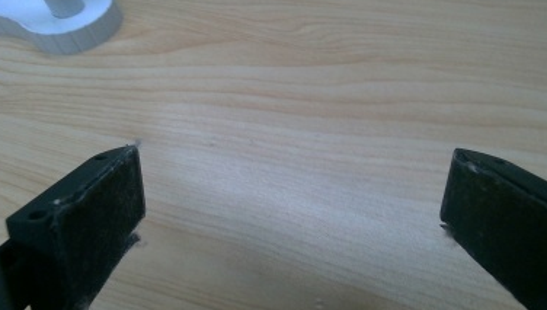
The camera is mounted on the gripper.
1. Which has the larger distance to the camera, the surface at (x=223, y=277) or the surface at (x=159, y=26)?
surface at (x=159, y=26)
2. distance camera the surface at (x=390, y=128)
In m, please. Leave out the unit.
0.164
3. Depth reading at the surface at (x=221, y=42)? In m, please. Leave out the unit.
0.196
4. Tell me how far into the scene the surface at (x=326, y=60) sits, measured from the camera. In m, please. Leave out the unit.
0.189
